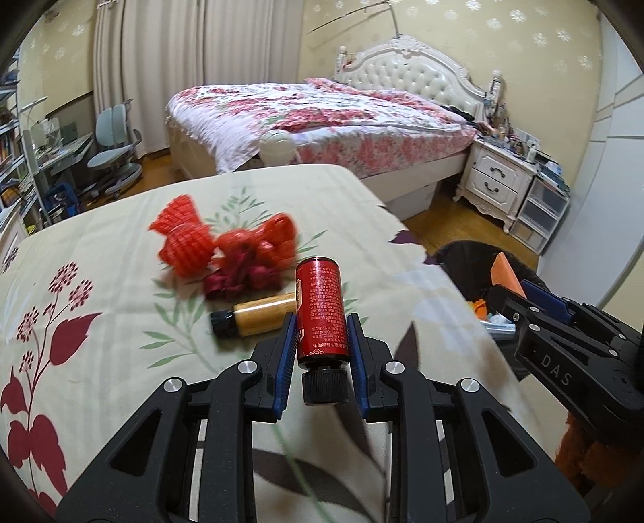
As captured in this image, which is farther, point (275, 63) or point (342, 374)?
point (275, 63)

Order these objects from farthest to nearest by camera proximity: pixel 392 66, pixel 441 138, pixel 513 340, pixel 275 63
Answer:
pixel 275 63 → pixel 392 66 → pixel 441 138 → pixel 513 340

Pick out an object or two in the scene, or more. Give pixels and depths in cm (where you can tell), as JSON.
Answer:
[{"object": "floral bedspread", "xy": [306, 117], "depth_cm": 66.2}, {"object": "red mesh netting", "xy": [185, 237]}]

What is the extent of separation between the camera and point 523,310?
0.112 metres

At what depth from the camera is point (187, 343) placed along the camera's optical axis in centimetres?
15.7

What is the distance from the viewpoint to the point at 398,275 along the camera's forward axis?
0.232 m

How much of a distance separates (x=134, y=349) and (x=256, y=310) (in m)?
0.111

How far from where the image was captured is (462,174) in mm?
1690

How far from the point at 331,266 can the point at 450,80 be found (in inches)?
95.05

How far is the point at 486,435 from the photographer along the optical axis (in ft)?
0.138

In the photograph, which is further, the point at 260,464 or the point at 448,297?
the point at 448,297

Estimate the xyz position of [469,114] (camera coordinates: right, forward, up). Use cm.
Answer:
(117.4, 148.6, 116.5)

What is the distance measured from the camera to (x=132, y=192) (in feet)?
5.227

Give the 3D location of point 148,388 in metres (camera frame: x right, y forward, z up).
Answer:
(-0.122, 0.125, -0.090)

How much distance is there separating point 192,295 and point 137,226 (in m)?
0.164

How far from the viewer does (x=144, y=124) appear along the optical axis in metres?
1.821

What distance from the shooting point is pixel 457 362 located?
168 millimetres

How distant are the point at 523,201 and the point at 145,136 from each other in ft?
11.609
